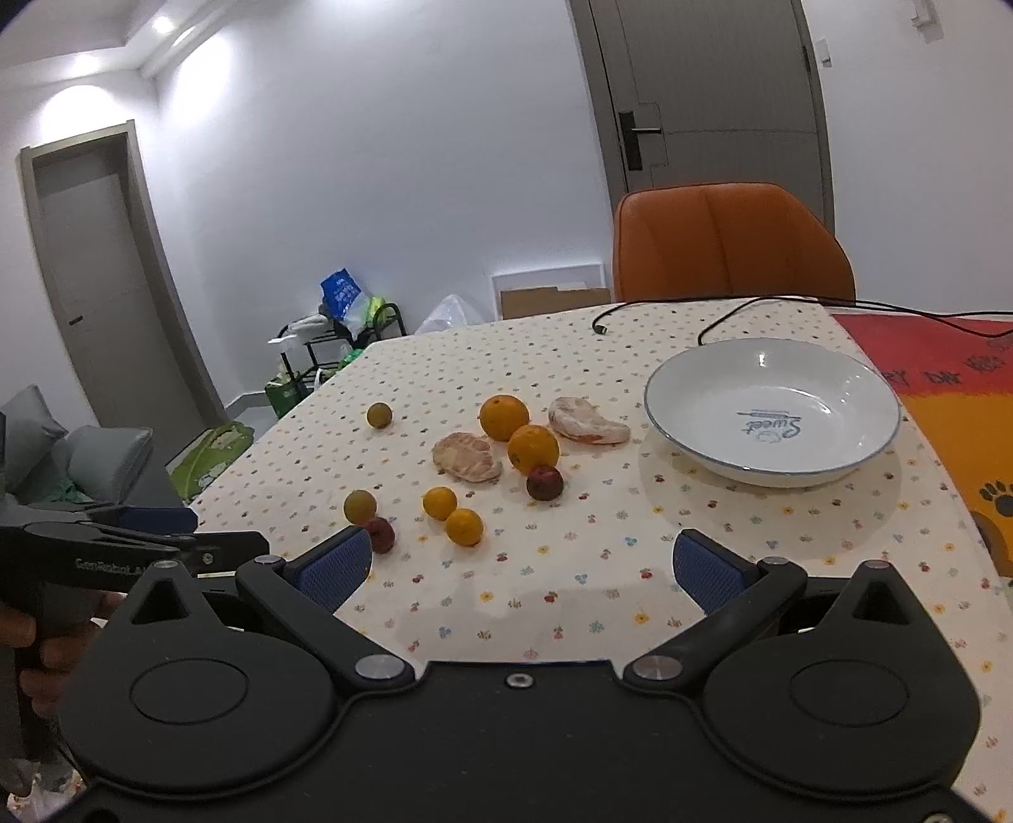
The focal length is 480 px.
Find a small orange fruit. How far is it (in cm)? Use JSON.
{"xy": [501, 415], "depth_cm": 39.7}
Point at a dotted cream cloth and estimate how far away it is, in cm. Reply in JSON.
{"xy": [571, 578], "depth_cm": 26.3}
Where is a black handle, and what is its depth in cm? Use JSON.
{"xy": [627, 124], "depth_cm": 144.9}
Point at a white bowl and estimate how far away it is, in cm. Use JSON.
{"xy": [768, 413], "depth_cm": 35.5}
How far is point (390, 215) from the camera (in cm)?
184.8
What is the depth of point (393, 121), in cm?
162.3
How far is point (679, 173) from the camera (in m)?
1.501
